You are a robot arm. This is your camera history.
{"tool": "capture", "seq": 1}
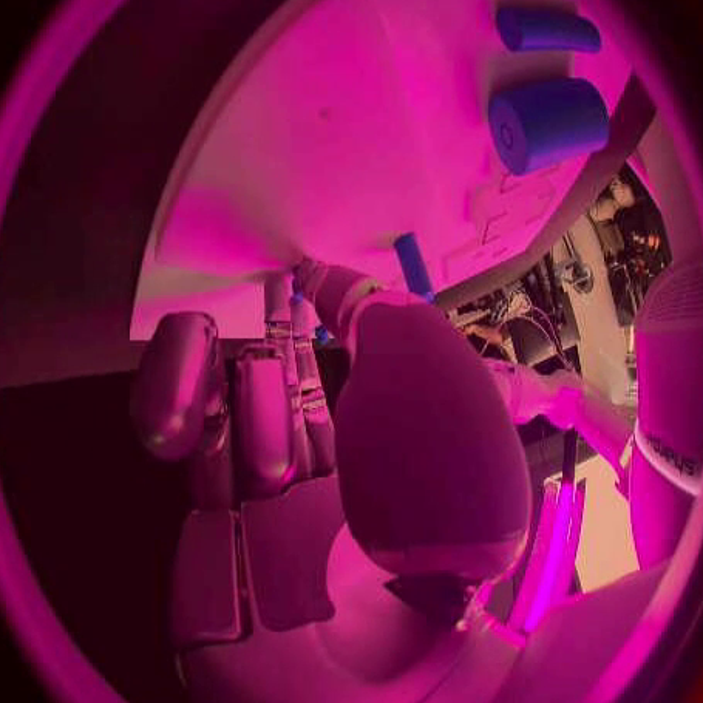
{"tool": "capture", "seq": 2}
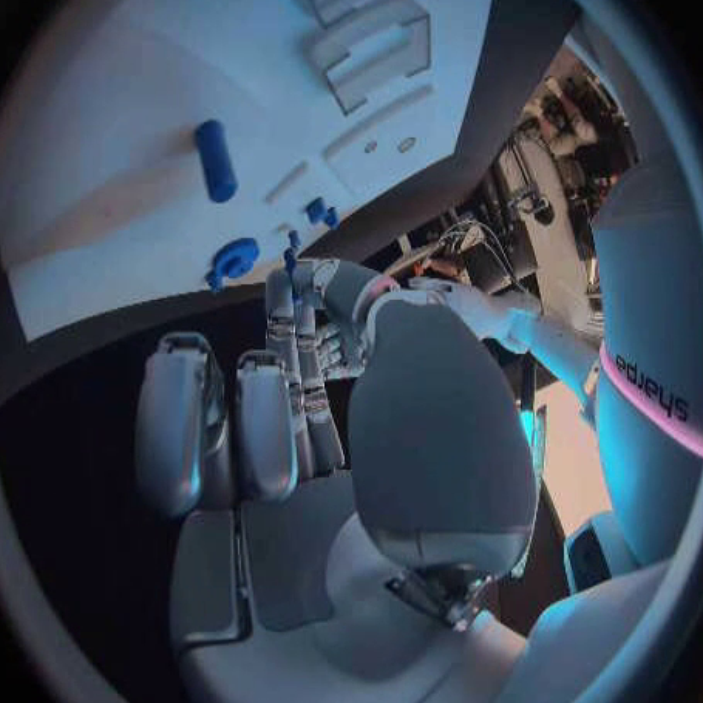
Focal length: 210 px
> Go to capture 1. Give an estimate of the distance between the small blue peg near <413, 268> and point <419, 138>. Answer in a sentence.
From the small blue peg near <413, 268> to point <419, 138> it is 6.4 cm.
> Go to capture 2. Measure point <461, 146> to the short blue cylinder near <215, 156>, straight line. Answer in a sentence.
The real-world distance between point <461, 146> and the short blue cylinder near <215, 156> is approximately 33.5 cm.
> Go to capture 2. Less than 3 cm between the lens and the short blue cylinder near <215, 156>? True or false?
false
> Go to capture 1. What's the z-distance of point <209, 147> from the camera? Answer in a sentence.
The z-distance from the camera to point <209, 147> is 4.2 cm.
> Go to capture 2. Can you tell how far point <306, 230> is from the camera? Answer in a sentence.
The distance between the camera and point <306, 230> comes out to 28.4 cm.
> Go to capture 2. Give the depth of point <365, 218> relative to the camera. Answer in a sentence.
From the lens, point <365, 218> is about 37.1 cm away.
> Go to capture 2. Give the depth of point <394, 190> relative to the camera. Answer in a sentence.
Measured from the camera, point <394, 190> is 30.8 cm away.
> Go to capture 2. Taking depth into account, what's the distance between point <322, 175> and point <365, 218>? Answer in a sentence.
The direct distance between point <322, 175> and point <365, 218> works out to 20.6 cm.
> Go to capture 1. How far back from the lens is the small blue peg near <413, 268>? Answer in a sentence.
The estimated depth of the small blue peg near <413, 268> from the camera is 12.4 cm.
